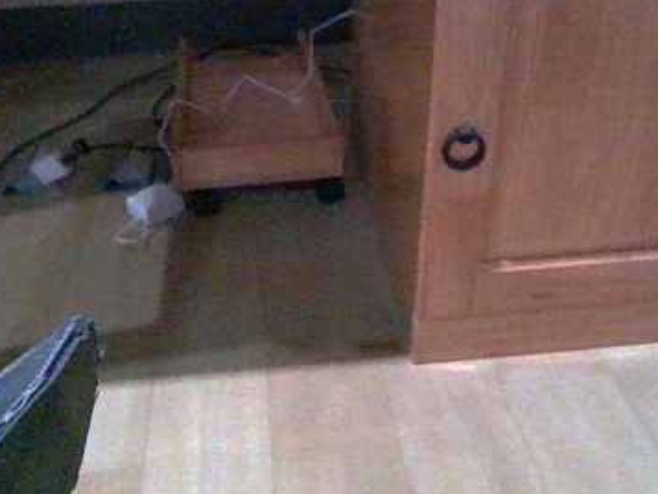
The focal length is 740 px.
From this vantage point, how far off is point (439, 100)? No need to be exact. 678 millimetres
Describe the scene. A wooden cabinet with a dark pull stands on a light wood-look floor. Beside it, in the shadow under what seems to be a desk, is a low wooden stand on dark casters, with black and white cables around it. A dark object with a pale, frayed-looking edge shows at the lower left.
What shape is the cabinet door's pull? It is a round ring.
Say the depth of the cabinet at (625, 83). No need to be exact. 677 millimetres
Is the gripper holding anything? No held object can be seen in the photo.
